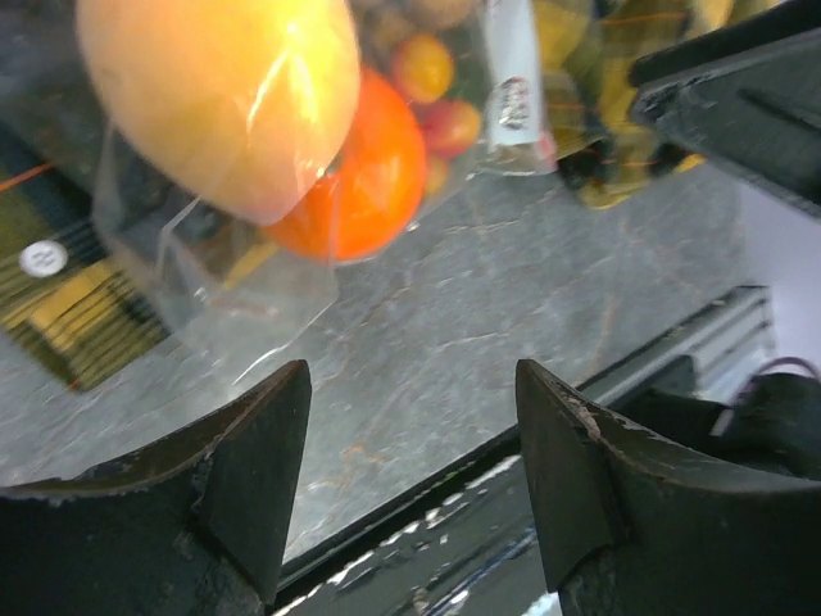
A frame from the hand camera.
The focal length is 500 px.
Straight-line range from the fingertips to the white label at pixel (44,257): 14.2 cm.
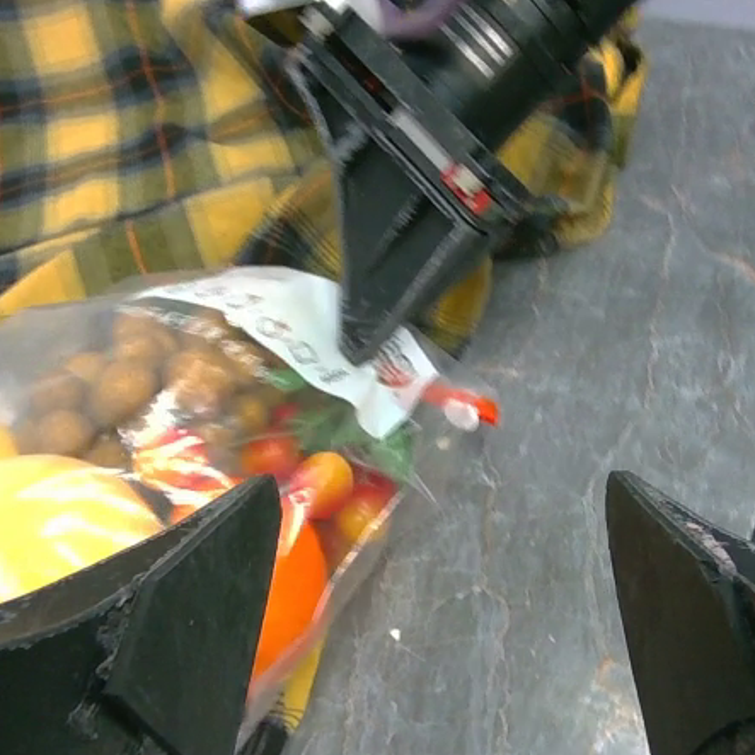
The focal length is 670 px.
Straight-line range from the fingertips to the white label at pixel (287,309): 15.9 cm.
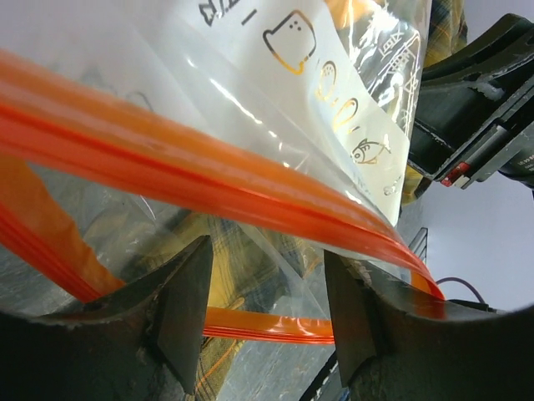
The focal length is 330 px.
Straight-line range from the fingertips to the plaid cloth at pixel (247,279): 8.4 cm.
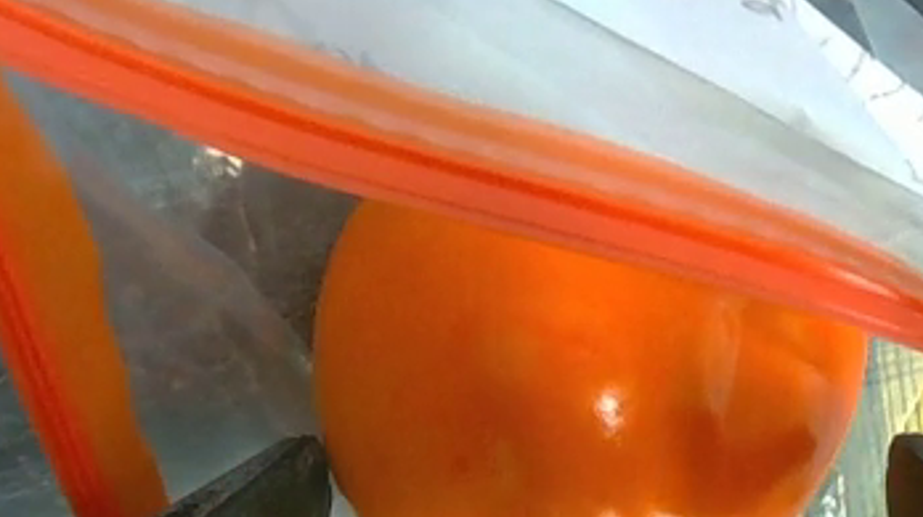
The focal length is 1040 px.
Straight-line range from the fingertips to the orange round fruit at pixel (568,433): 2.7 cm.
